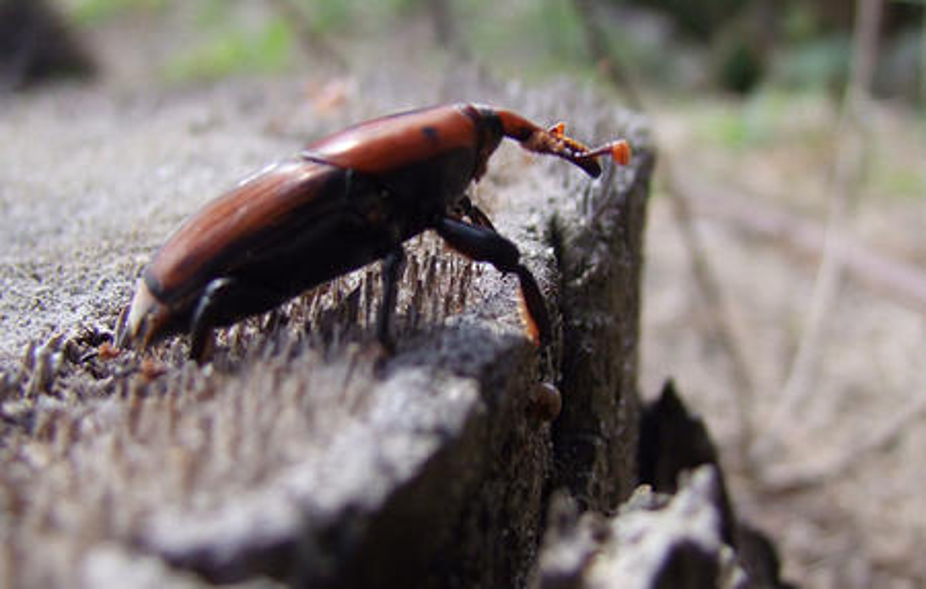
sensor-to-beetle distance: 3.0 inches
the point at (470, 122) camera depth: 3.1 inches
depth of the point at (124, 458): 2.3 inches
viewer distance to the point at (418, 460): 2.3 inches
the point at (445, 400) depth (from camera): 2.5 inches
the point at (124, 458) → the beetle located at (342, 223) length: 0.8 inches
